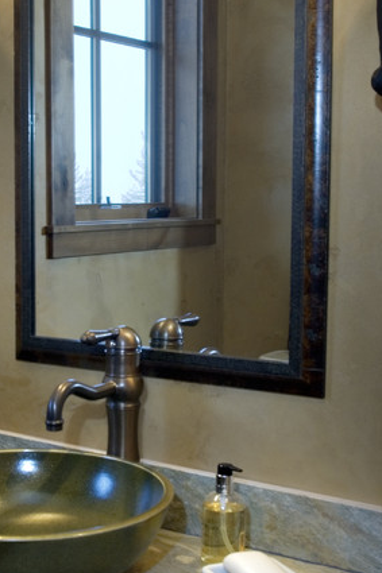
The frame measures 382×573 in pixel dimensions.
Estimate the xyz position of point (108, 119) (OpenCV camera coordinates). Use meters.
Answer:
(-0.14, -0.28, 1.54)

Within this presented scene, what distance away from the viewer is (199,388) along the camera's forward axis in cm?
147

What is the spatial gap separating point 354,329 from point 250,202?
24cm

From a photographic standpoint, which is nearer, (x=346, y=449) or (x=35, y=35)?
(x=346, y=449)

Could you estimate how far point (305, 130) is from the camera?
1.34 m

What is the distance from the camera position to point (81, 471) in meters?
1.41

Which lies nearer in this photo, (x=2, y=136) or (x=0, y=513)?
(x=0, y=513)

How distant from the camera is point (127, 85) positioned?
151cm

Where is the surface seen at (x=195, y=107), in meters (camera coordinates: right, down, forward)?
(0.00, -0.28, 1.44)

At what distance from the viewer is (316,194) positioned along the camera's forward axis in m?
1.34

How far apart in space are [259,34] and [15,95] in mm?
494

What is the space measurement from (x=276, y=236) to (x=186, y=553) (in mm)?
487

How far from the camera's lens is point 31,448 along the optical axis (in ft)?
5.32

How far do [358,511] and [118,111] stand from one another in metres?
0.73

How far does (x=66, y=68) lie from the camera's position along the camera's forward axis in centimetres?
158

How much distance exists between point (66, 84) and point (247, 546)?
817mm

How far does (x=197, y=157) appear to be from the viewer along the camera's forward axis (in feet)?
4.72

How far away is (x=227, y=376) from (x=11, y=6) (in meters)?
0.77

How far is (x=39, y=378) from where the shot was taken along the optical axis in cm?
165

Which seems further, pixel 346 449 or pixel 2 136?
pixel 2 136

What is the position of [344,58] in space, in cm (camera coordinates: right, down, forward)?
(21, -32, 132)
